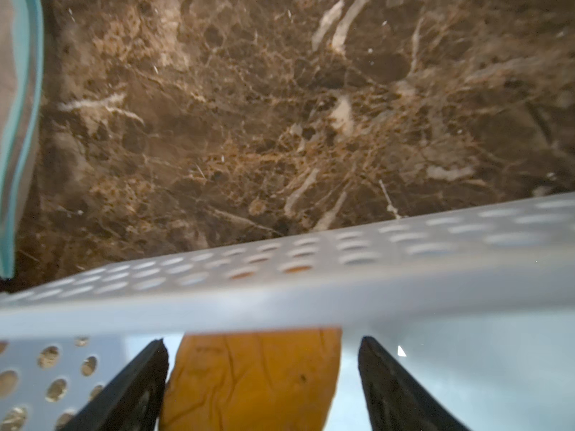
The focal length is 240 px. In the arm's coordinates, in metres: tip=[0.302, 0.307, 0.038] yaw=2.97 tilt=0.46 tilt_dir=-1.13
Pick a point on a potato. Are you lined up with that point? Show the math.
Potato: at (251, 380)
Spot straight below the gripper: (263, 351)
Error right in the picture ≈ 0.004 m
Error up in the picture ≈ 0.010 m (measured parallel to the ground, though from here the point appears below the landing spot)
Picture right, in the arm's axes = (cos(yaw), sin(yaw)) = (cos(2.97), sin(2.97)) = (-0.985, 0.171)
Picture up, in the arm's axes = (-sin(yaw), cos(yaw)) = (-0.171, -0.985)
Move = error right × picture right + error up × picture up = 0.004 × (-0.985, 0.171) + 0.010 × (-0.171, -0.985) = (-0.006, -0.009) m
New position = tip + move = (0.302, 0.307) + (-0.006, -0.009) = (0.296, 0.298) m
Distance to move = √((-0.006)² + (-0.009)²) = 0.011 m
Lined up (within 0.02 m)? 0.011 < 0.02, so yes
